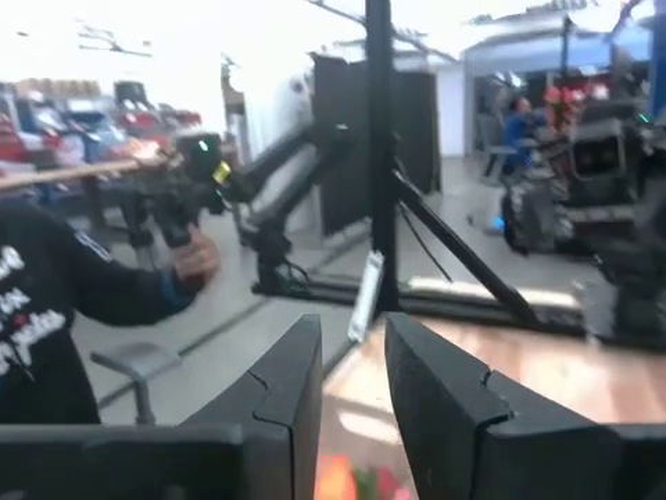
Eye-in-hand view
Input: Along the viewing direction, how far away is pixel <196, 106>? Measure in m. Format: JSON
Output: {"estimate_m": 4.472}
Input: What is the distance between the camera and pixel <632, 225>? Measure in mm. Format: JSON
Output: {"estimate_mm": 441}
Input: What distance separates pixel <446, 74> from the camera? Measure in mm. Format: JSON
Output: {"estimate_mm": 4732}
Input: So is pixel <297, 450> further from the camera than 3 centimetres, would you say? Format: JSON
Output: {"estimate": true}
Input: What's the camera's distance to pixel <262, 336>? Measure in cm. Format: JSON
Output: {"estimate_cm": 258.3}
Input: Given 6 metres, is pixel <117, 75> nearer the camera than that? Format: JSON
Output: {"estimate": true}
